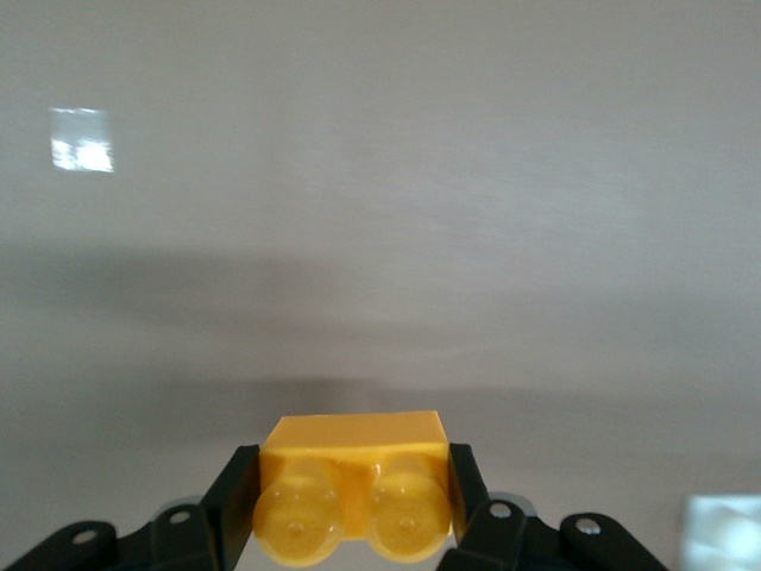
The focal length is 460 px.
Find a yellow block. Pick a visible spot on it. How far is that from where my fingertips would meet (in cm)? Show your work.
Where the fingertips would meet: pixel (355, 465), depth ≈ 16.4 cm
Yellow block: pixel (345, 476), depth ≈ 14.7 cm
Forward = object depth - fingertip depth = 14.7 - 16.4 = -1.7 cm
Right of the fingertips ≈ -0.2 cm
Down from the fingertips ≈ -0.3 cm
Total distance = √(forward² + right² + down²) = √((-1.7)² + (-0.2)² + (-0.3)²) = 1.7 cm
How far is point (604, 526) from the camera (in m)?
0.101
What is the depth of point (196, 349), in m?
0.243
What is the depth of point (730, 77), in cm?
25.6
